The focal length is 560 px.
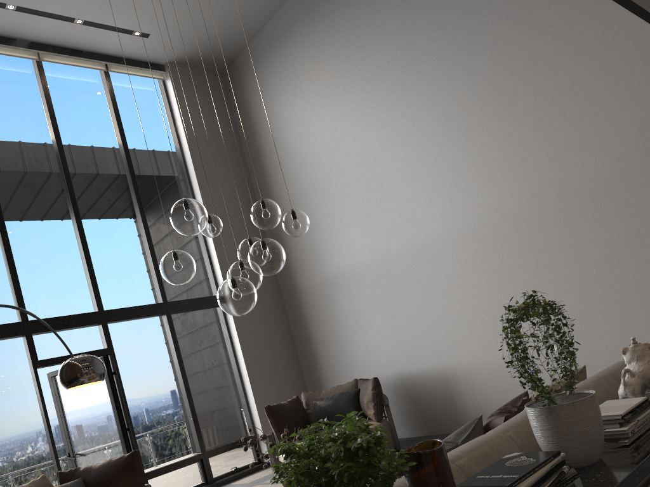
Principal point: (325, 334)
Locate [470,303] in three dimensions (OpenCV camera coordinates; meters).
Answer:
(1.59, -0.33, 6.08)

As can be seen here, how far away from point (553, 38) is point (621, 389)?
4.13 metres

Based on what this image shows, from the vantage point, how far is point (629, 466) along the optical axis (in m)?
1.58

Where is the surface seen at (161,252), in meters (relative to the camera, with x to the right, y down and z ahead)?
(-2.24, -1.11, 7.61)

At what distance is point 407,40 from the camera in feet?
20.1

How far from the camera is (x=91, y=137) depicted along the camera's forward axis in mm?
7309

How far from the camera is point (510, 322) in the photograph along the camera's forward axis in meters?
1.69

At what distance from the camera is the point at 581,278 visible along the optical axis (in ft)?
17.0

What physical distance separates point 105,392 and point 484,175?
5057 millimetres

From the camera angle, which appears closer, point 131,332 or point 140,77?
point 131,332

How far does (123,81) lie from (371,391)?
219 inches

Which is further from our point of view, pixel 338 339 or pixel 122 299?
pixel 338 339

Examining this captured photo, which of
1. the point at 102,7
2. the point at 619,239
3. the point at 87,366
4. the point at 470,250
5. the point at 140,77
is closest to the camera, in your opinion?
the point at 87,366

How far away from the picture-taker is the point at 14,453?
598 centimetres

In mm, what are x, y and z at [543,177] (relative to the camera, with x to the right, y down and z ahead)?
(2073, -1491, 5282)

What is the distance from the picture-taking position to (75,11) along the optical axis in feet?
21.5

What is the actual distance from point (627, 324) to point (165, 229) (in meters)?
5.80

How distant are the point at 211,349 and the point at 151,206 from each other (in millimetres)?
2130

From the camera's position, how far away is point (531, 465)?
1.49 meters

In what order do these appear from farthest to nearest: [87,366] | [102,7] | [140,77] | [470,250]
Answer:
[140,77]
[102,7]
[470,250]
[87,366]

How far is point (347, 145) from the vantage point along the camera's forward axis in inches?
276

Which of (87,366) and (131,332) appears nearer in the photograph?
(87,366)

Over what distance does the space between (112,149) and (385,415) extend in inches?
198
